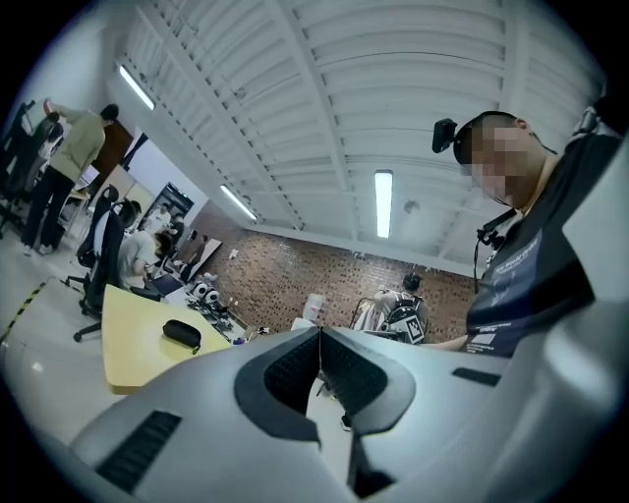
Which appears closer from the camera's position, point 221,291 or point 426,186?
point 426,186

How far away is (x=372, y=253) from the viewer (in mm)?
2867

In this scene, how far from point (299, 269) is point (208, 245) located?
4173 mm

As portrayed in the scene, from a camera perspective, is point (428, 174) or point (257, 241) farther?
point (257, 241)

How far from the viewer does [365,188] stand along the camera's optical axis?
83.15 inches

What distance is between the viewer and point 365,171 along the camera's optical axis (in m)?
1.85

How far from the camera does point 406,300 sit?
52.43 inches

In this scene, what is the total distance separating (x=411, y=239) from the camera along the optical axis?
2.65m

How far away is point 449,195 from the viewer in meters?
1.53

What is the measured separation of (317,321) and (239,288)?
2.34 m

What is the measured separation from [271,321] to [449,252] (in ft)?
12.31

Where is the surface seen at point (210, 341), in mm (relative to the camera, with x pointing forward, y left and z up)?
(591, 543, -450)

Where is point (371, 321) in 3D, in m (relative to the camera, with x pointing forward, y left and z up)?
(1.801, -0.706, -0.912)

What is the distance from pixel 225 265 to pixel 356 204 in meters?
4.12

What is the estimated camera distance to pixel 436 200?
170.4 centimetres

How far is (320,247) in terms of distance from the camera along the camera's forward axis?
3.37 m

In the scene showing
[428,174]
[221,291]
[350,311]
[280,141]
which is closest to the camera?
[428,174]

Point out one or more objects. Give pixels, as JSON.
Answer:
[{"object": "desk", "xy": [129, 349]}, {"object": "case", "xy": [182, 333]}]
